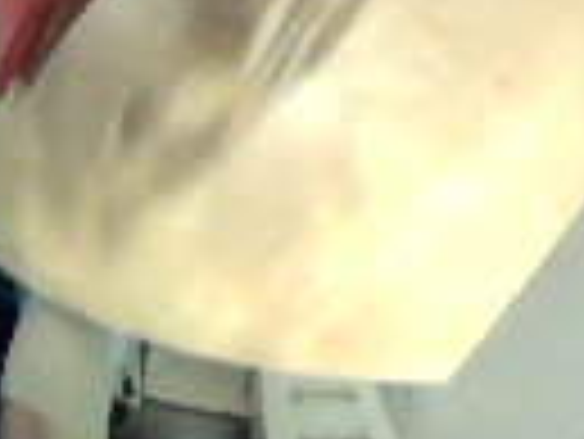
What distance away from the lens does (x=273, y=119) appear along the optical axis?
18.0 centimetres

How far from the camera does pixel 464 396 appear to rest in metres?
0.836

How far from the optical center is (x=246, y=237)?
0.702 ft

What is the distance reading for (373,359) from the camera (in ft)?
0.912

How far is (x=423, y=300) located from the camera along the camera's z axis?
0.246 metres

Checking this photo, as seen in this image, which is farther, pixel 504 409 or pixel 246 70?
pixel 504 409

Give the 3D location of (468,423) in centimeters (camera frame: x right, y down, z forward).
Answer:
(41.0, 58.6, 79.6)

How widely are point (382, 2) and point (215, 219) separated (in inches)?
5.55

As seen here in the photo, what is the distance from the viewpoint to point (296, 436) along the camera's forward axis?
37.37 inches

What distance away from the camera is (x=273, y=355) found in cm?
26.6

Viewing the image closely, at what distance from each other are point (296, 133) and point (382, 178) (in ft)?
0.177

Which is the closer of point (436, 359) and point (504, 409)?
point (436, 359)

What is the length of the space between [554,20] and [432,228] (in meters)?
0.155

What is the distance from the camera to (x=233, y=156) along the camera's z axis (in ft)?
0.623

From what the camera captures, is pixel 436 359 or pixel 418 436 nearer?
pixel 436 359

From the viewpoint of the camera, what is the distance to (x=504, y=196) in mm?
200

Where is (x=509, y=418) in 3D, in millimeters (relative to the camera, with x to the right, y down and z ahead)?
(461, 522, 666)

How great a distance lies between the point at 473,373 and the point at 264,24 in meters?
0.973

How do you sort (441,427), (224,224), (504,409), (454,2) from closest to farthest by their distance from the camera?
1. (454,2)
2. (224,224)
3. (504,409)
4. (441,427)

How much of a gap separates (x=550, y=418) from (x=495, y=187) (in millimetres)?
718

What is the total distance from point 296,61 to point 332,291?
5.65 inches

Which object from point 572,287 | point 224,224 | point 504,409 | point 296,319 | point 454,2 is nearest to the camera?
point 454,2

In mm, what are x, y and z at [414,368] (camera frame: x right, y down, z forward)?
(97, 138, 291)
